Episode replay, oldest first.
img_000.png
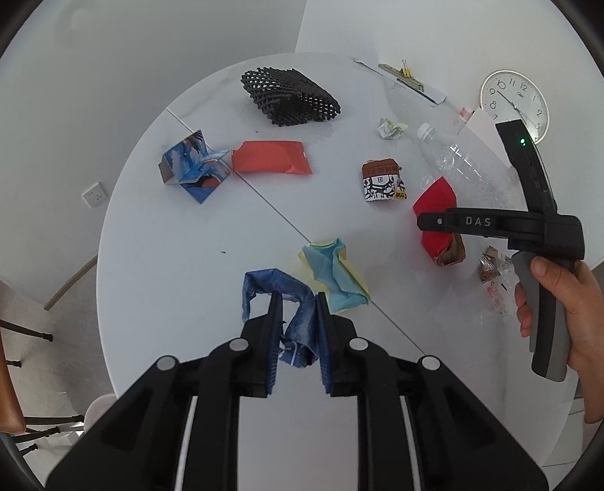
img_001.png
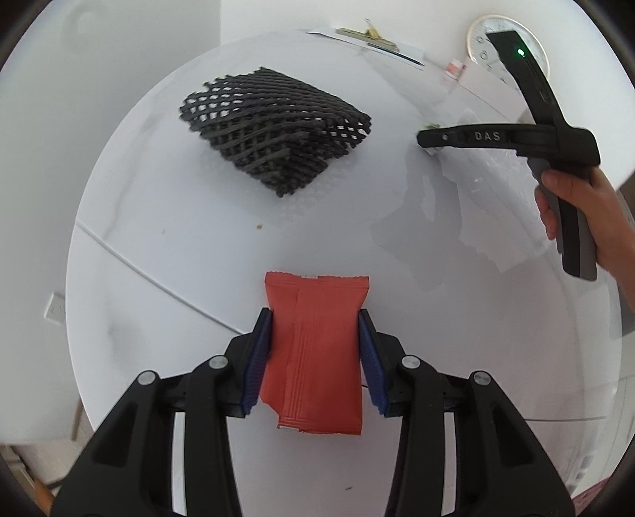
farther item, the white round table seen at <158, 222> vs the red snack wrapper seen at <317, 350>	white round table
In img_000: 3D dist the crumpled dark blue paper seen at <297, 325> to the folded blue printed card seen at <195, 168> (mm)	170
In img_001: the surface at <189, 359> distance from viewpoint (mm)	112
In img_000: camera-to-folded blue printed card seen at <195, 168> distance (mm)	195
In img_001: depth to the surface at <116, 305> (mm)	114
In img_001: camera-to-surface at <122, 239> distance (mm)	132
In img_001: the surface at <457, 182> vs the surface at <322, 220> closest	surface at <322, 220>
